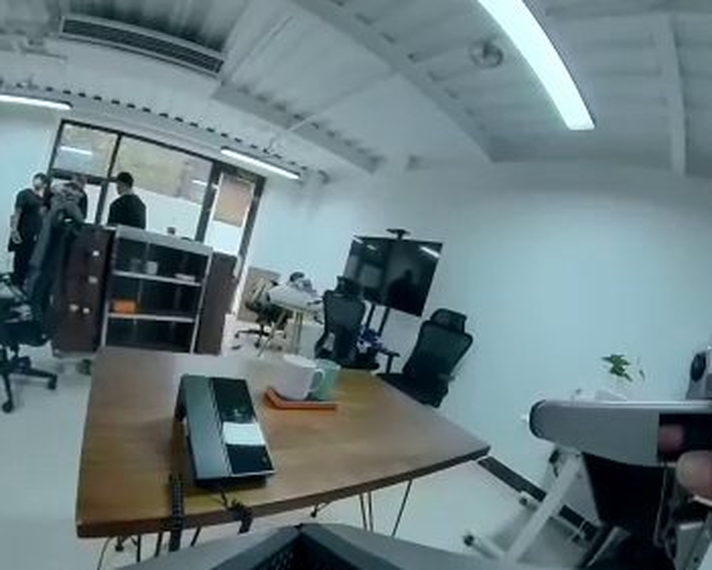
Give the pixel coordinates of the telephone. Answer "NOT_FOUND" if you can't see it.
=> (228, 429)
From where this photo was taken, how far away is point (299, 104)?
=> Looks like 3.04 m.
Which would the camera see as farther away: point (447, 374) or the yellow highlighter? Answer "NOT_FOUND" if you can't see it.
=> NOT_FOUND
